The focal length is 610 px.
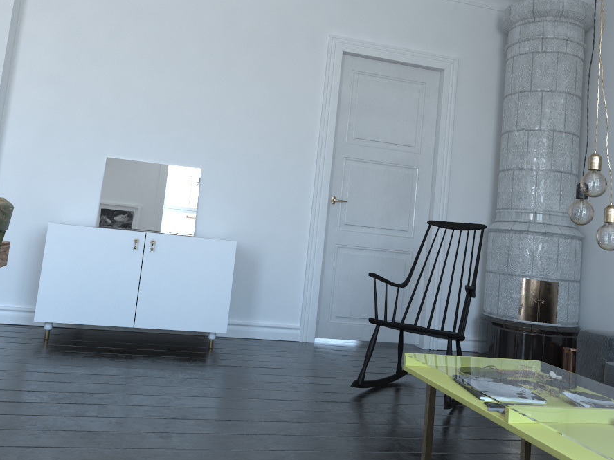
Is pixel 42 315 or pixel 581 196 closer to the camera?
pixel 581 196

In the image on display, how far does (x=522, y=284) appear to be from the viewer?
4.69 metres

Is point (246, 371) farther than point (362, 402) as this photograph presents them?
Yes

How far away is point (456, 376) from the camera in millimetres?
7795

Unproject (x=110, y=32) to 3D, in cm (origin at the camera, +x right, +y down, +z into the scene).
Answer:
(-148, -148, 444)

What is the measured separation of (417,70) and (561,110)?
121cm

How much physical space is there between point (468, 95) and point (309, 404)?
10.6 feet

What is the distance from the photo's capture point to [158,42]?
4533mm

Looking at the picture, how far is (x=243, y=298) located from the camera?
15.6 feet

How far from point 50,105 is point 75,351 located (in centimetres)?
181

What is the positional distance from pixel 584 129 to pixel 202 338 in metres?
3.47

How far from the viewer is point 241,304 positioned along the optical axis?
4.74 metres

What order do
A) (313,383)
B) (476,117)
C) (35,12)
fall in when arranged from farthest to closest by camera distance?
(476,117) → (35,12) → (313,383)

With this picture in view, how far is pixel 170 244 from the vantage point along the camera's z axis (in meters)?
4.04

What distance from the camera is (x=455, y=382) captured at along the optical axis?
2.23 m

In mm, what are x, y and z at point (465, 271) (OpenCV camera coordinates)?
(1338, 345, 5222)

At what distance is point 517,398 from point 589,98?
4355mm

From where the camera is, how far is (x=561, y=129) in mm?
4709

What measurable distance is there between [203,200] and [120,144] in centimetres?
74

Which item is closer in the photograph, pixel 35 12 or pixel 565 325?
pixel 35 12

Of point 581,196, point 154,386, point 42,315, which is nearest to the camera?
point 581,196

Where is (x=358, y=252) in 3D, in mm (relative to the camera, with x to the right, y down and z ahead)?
(425, 182, 5041)

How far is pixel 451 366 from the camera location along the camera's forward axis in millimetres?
7803
